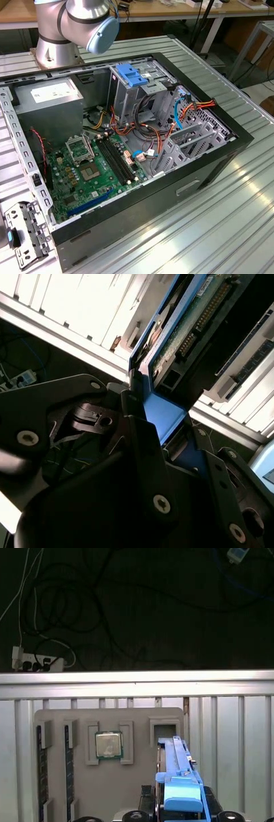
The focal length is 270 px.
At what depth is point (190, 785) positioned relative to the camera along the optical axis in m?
0.12

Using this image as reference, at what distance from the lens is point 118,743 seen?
1.184 ft

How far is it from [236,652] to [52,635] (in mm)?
849

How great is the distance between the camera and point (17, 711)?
1.290ft

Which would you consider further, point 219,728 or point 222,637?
point 222,637

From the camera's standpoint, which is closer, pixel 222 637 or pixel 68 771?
pixel 68 771

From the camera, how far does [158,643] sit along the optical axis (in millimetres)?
1221

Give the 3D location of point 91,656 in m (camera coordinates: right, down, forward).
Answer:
(-0.205, -0.127, 1.242)

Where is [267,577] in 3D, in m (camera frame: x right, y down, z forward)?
(0.604, -0.499, 1.189)

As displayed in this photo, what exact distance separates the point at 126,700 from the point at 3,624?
3.643ft

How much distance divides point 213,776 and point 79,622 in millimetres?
1038

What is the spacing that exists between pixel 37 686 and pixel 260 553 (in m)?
1.23

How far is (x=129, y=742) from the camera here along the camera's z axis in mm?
362

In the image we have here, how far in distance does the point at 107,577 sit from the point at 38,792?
3.557ft

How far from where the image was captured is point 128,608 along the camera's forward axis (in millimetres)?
1232

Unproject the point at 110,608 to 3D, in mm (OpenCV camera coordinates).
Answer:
(-119, -348, 1238)

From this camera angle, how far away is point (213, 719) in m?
0.38

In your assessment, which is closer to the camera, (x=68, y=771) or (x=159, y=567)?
(x=68, y=771)

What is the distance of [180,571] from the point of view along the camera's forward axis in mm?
1216

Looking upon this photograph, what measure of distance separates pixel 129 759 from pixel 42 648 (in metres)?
1.02

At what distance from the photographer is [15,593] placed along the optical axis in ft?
4.18
